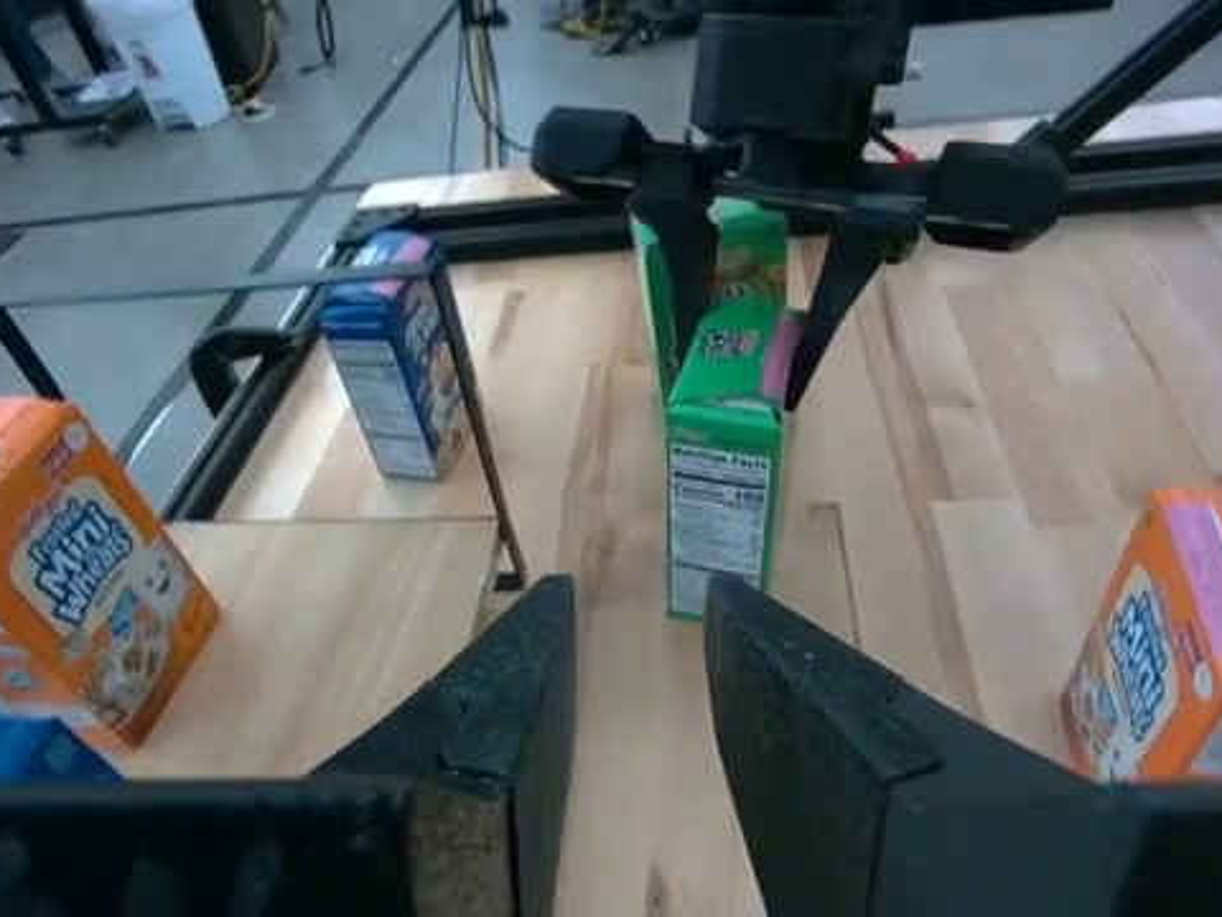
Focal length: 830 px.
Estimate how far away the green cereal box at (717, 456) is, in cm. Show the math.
True size ≈ 3.9 cm
Endpoints: (669, 451), (783, 463)
Size in pixels = √((783 - 669)² + (463 - 451)²) = 115 px
Depth = focal length × true size / size in pixels = 830 × 3.9 / 115 = 28.1 cm
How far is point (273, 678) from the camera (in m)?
0.340
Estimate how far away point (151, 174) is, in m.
3.465
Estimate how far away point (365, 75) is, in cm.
401.0
